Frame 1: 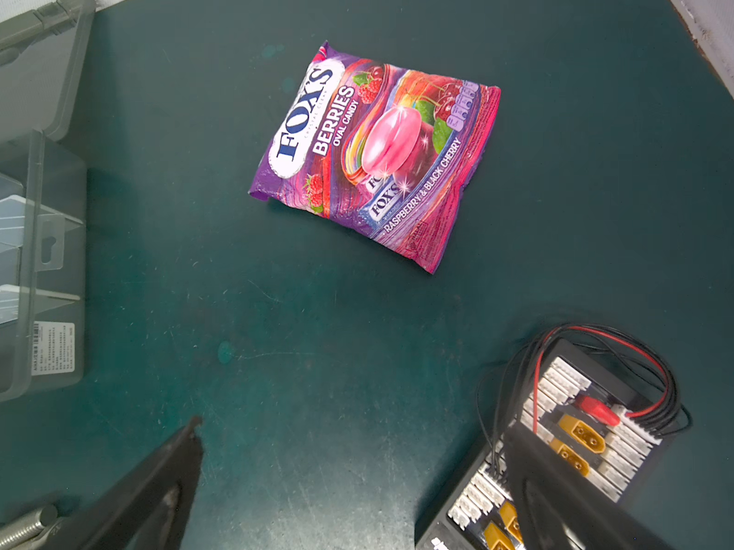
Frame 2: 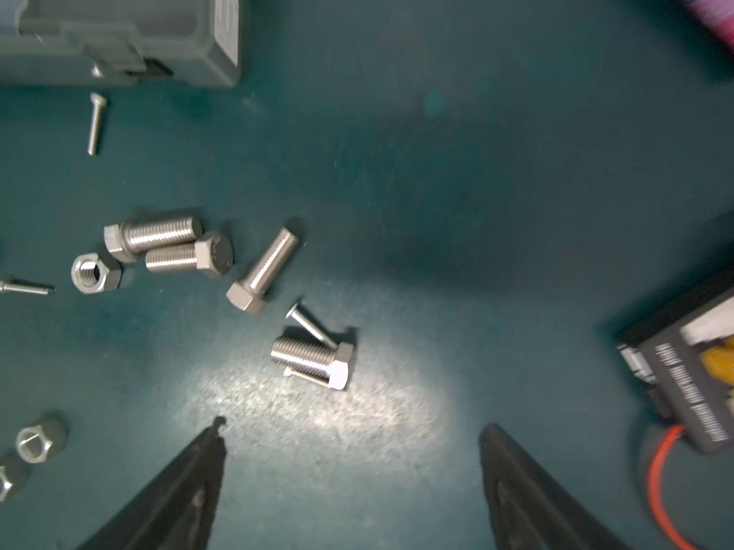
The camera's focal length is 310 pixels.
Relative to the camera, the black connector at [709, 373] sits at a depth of 7 inches.
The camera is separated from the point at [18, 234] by 8 inches.
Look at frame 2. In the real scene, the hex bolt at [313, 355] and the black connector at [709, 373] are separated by 8 inches, point to point.
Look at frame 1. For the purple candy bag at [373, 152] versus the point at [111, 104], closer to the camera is the purple candy bag at [373, 152].
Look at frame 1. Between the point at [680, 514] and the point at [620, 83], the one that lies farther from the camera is the point at [620, 83].
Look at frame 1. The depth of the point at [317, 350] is 9 inches.
